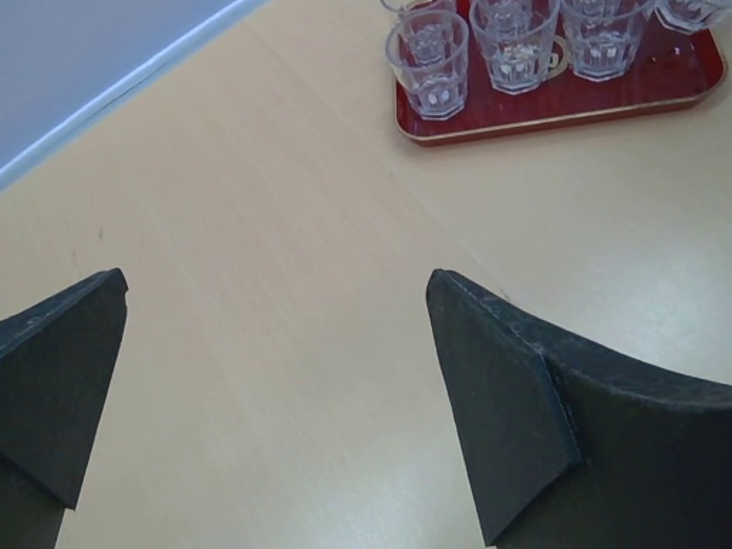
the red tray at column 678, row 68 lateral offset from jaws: right: 0.296 m
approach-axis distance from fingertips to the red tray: 0.270 m
